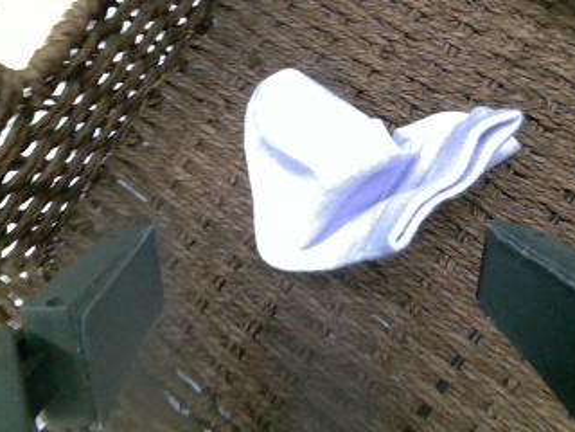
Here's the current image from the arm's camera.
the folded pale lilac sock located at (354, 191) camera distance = 14.0 centimetres
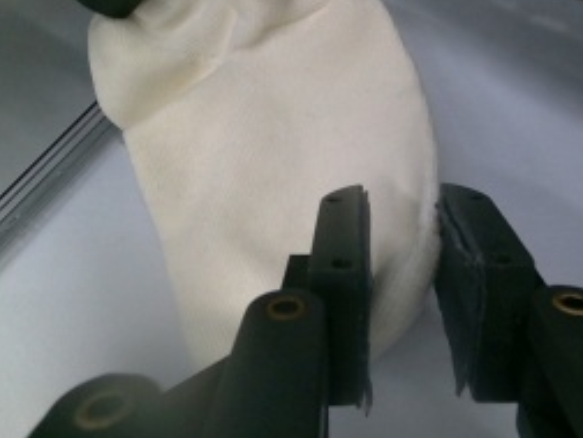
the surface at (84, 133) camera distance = 17.9 centimetres
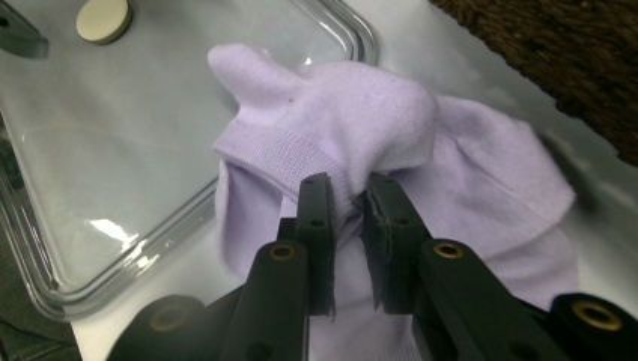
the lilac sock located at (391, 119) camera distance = 9.3 centimetres
